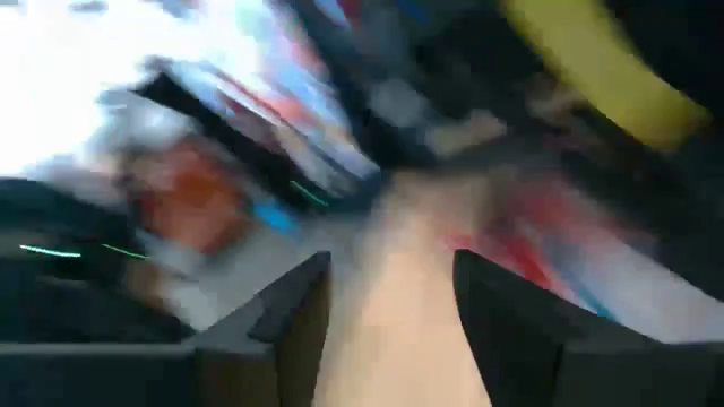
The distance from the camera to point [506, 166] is 497 millimetres.
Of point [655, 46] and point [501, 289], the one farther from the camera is point [655, 46].
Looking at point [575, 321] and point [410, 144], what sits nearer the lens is point [575, 321].
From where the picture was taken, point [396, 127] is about 609 millimetres away.
